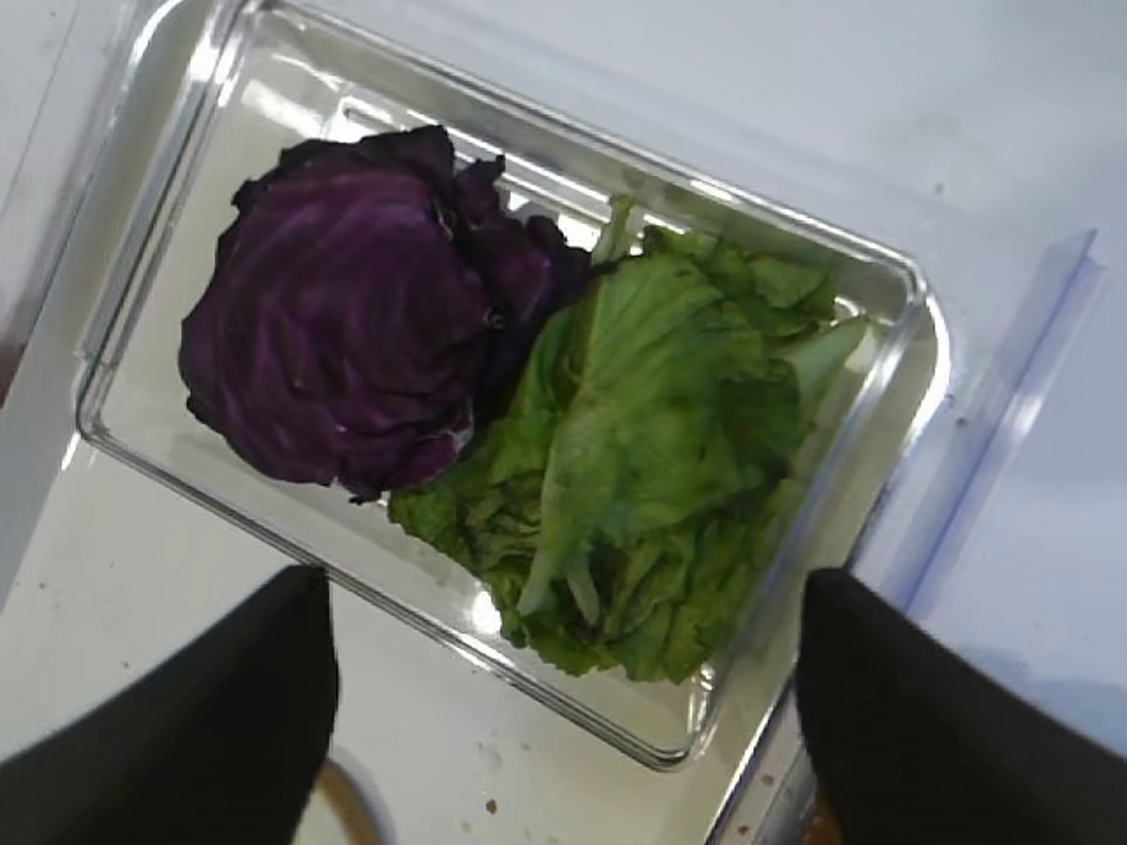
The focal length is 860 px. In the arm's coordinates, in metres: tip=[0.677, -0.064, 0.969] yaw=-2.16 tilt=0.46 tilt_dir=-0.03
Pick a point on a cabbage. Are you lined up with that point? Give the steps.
Cabbage: at (344, 337)
Spot straight below the gripper: (671, 525)
Offset right in the picture ≈ -0.083 m
Offset up in the picture ≈ 0.049 m
Picture right, in the arm's axes = (cos(yaw), sin(yaw)) = (cos(-2.16), sin(-2.16)) = (-0.556, -0.831)
Picture up, in the arm's axes = (-sin(yaw), cos(yaw)) = (0.831, -0.556)
Move = offset right × picture right + offset up × picture up = -0.083 × (-0.556, -0.831) + 0.049 × (0.831, -0.556) = (0.087, 0.042) m
Goal = tip + move = (0.677, -0.064) + (0.087, 0.042) = (0.764, -0.022) m
Distance to move = √(0.087² + 0.042²) = 0.097 m
Lined up (within 0.02 m)? 0.097 ≥ 0.02, so no
